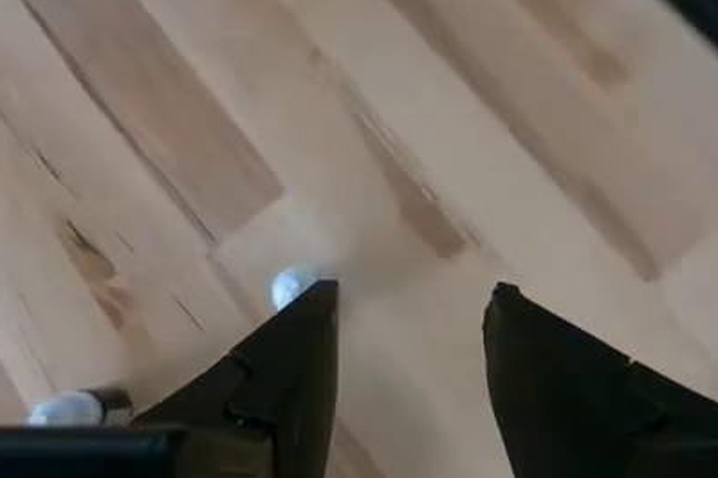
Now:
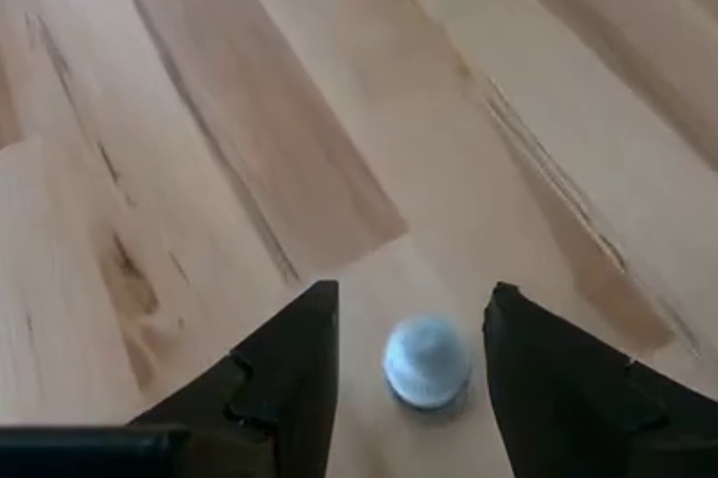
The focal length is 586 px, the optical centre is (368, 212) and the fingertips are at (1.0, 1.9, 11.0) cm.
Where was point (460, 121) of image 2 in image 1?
[317, 100]
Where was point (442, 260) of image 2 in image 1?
[312, 212]
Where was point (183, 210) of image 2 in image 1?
[116, 196]
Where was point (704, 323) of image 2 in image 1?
[487, 234]
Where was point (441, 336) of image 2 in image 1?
[317, 270]
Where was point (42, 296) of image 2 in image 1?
[25, 276]
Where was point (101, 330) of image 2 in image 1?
[78, 295]
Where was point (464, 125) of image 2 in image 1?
[320, 102]
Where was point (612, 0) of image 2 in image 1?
out of view
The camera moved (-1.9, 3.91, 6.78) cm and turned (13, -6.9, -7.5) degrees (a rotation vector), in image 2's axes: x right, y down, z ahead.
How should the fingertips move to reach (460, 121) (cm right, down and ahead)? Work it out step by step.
Same point in image 1: (317, 100)
Lens distortion: small
Without the rotation = (317, 100) rotated by (-13, 6.9, 7.5) degrees = (394, 233)
Disparity in y = 233 - 121 = 112 px
Pixels from centre = 233 - 212 = 21 px
Depth = (focal length · move down - pixels from centre · move ahead) / disparity = (586 · 3.91 - 21 · 6.78) / 112 = (2291.26 - 142.38) / 112 = 2148.88 / 112 = 19.2 cm
Right of the camera = (x - centre x) · depth / focal length = (460 - 368) · 19.2 / 586 = 3.0 cm
Down from the camera = (y - centre y) · depth / focal length = (121 - 212) · 19.2 / 586 = -3.0 cm
From the fingertips = (right, down, depth) - fingertips = (3.0, -3.0, 19.2) - (1.0, 1.9, 11.0) = (2.0, -4.9, 8.2) cm
Between the fingers? no
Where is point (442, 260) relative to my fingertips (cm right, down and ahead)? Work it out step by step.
Same point in image 1: (312, 212)
Lens distortion: small
Without the rotation = (312, 212) rotated by (-13, 6.9, 7.5) degrees = (374, 344)
Disparity in y = 344 - 260 = 84 px
Pixels from centre = 344 - 212 = 132 px
Depth = (focal length · move down - pixels from centre · move ahead) / disparity = (586 · 3.91 - 132 · 6.78) / 84 = (2291.26 - 894.96) / 84 = 1396.3 / 84 = 16.6 cm
Right of the camera = (x - centre x) · depth / focal length = (442 - 368) · 16.6 / 586 = 2.1 cm
Down from the camera = (y - centre y) · depth / focal length = (260 - 212) · 16.6 / 586 = 1.4 cm
From the fingertips = (right, down, depth) - fingertips = (2.1, 1.4, 16.6) - (1.0, 1.9, 11.0) = (1.1, -0.5, 5.6) cm
Between the fingers? no
